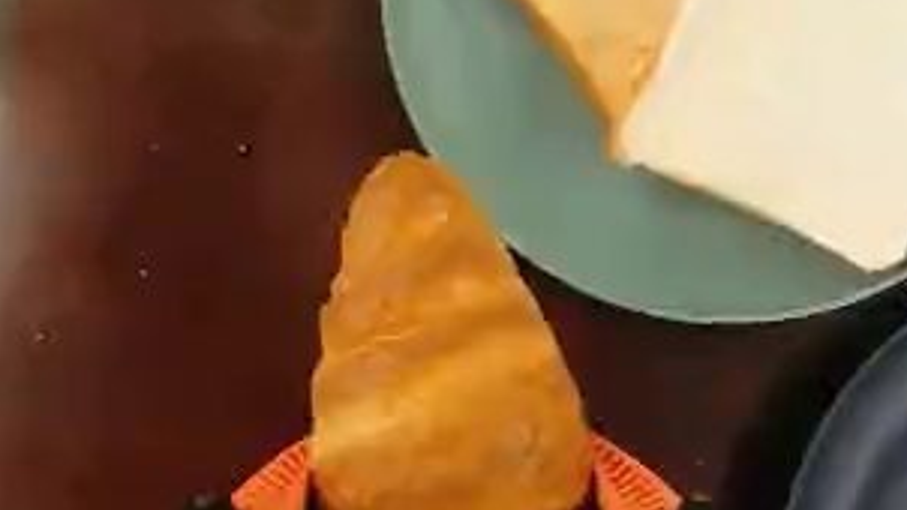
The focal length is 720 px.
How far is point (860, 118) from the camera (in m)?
0.234
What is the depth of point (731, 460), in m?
0.277
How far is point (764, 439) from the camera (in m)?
0.277
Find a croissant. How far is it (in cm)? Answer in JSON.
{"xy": [445, 439], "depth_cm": 15.1}
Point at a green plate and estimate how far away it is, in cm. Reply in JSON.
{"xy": [494, 103], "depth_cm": 27.7}
